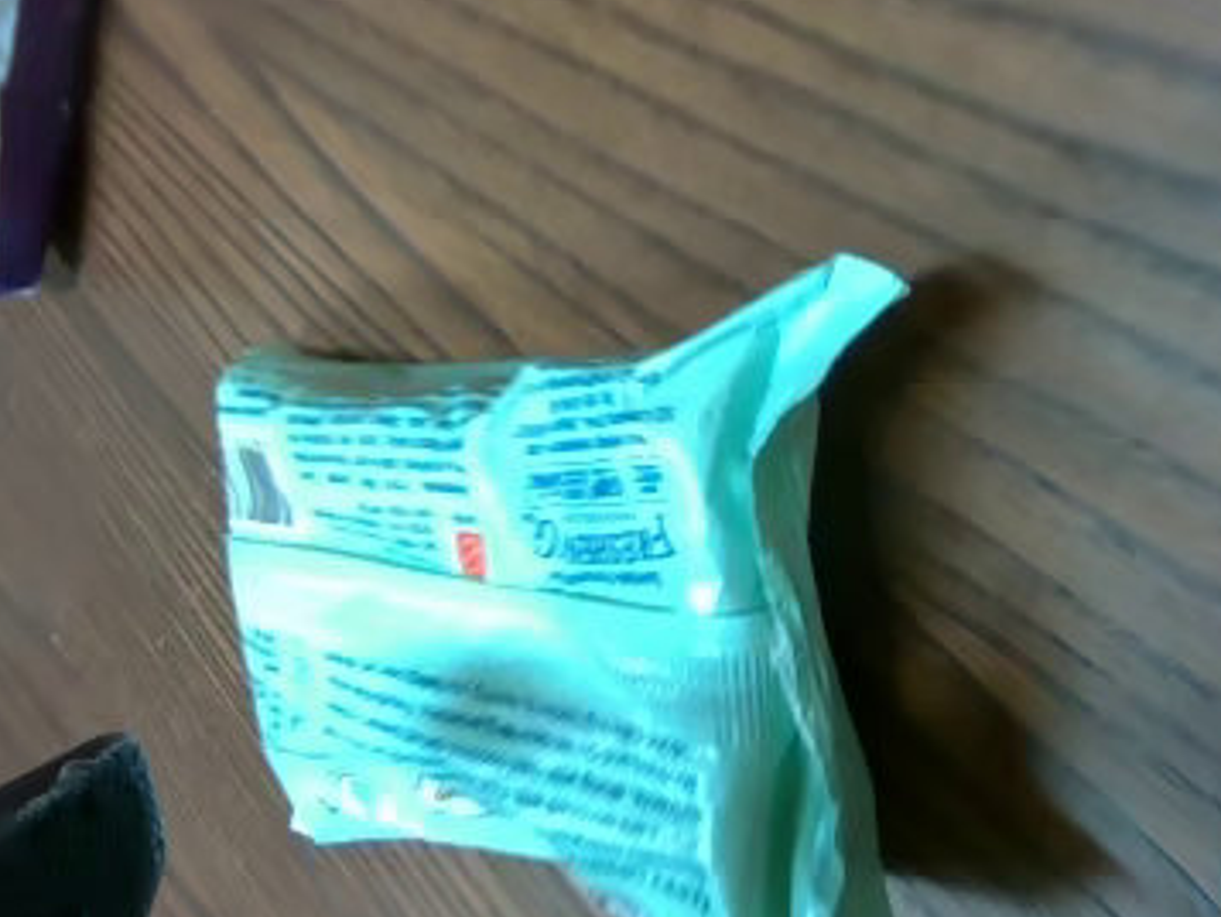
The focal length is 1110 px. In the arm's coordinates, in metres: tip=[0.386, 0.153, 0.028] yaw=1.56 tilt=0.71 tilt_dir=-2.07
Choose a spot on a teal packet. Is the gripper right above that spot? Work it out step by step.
Teal packet: pixel (548, 692)
Going straight down, the gripper lands at: (768, 748)
Gap right in the image ≈ -0.025 m
Gap up in the image ≈ 0.000 m
Image right, in the arm's axes = (cos(yaw), sin(yaw)) = (cos(1.56), sin(1.56)) = (0.011, 1.000)
Image up, in the arm's axes = (-sin(yaw), cos(yaw)) = (-1.000, 0.011)
Move = gap right · image right + gap up · image up = -0.025 · (0.011, 1.000) + 0.000 · (-1.000, 0.011) = (0.000, -0.025) m
Target = tip + move = (0.386, 0.153) + (0.000, -0.025) = (0.386, 0.128) m
Distance to move = √(0.000² + (-0.025)²) = 0.025 m
Lined up (within 0.02 m)? 0.025 ≥ 0.02, so no
